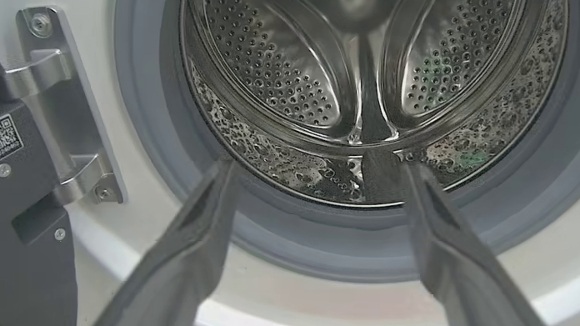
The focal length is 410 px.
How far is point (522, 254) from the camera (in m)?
0.32
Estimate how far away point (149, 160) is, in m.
0.30
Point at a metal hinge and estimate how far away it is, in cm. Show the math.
Pixel: (59, 107)
Endpoints: (23, 9), (85, 196)
Apparent span = √((85 - 23)² + (196 - 9)²) = 197 px
Real span ≈ 12.2 cm
Depth = focal length · real span / apparent span = 410 · 12.2 / 197 = 25.4 cm
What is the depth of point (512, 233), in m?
0.31
